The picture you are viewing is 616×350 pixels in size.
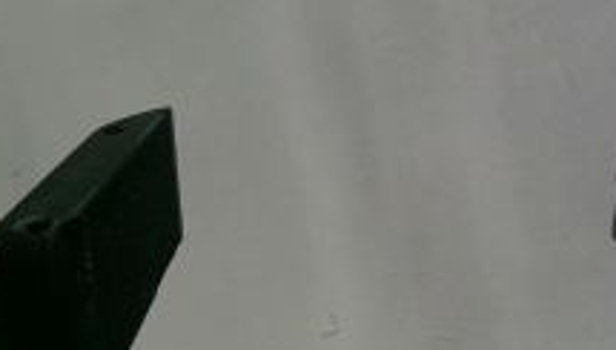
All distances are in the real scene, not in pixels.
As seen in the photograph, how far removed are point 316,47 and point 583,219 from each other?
0.302ft

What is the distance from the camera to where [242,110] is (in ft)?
0.594

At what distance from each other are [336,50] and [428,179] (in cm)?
4.6

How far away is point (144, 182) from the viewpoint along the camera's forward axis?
0.093 meters

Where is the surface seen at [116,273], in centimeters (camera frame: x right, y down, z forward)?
(-2.5, 1.3, 8.3)

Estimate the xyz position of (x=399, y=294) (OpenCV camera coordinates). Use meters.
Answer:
(0.028, 0.035, 0.192)

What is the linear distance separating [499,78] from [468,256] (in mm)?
54

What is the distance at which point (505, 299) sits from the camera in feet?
0.619

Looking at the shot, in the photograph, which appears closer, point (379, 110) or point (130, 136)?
point (130, 136)

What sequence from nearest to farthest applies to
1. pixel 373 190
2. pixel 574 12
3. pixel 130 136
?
pixel 130 136
pixel 574 12
pixel 373 190

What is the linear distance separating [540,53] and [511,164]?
3.3 cm

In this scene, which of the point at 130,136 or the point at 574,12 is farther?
the point at 574,12

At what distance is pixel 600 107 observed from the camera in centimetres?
17.0

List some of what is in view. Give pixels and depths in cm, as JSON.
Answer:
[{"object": "bare white sheet", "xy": [393, 27], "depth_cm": 17.0}]

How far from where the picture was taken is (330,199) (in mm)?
186

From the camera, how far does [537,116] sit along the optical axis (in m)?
0.173

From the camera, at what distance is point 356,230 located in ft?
0.615

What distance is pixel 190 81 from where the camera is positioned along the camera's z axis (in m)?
0.180
